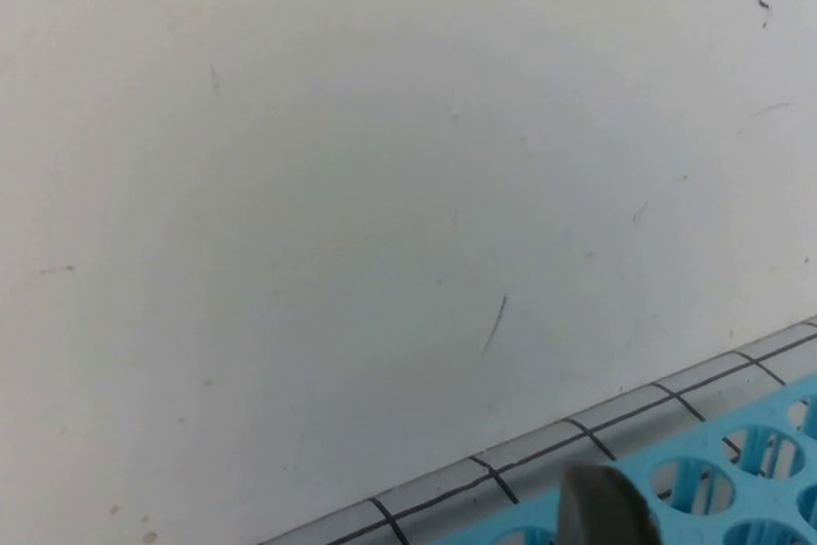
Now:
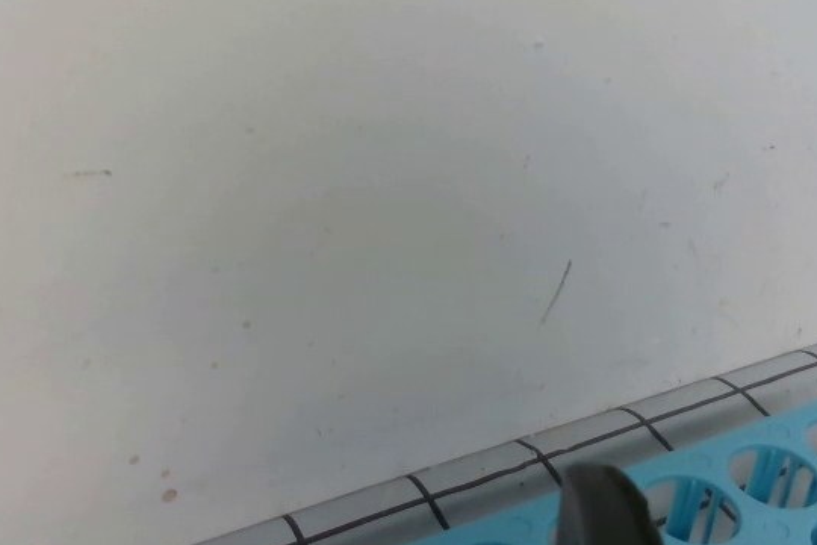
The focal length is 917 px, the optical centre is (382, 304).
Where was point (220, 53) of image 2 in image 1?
[164, 153]
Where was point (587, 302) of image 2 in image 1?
[525, 329]
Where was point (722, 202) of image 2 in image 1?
[643, 229]
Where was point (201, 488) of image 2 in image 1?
[179, 528]
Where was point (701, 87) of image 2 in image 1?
[611, 132]
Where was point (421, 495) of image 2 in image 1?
[383, 517]
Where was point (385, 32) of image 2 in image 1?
[313, 118]
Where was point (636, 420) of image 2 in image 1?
[579, 430]
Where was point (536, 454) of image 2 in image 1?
[488, 470]
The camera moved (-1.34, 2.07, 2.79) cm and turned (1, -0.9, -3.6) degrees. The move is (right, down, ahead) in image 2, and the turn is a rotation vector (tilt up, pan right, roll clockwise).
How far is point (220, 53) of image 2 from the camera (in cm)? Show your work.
In image 1: (164, 153)
Lens distortion: small
Corrected for the turn = (164, 153) rotated by (-1, 0.9, 3.6) degrees = (189, 157)
Disparity in y = 157 - 53 = 104 px
Pixels from centre = 157 - 304 = -147 px
Depth = (focal length × move down - pixels from centre × move ahead) / disparity = (917 × 2.07 - (-147) × 2.79) / 104 = (1898.19 - (-410.13)) / 104 = 2308.32 / 104 = 22.2 cm
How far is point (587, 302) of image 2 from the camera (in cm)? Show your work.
In image 1: (525, 329)
Lens distortion: small
Corrected for the turn = (525, 329) rotated by (-1, 0.9, 3.6) degrees = (538, 355)
Disparity in y = 355 - 302 = 53 px
Pixels from centre = 355 - 304 = 51 px
Depth = (focal length × move down - pixels from centre × move ahead) / disparity = (917 × 2.07 - 51 × 2.79) / 53 = (1898.19 - 142.29) / 53 = 1755.9 / 53 = 33.1 cm
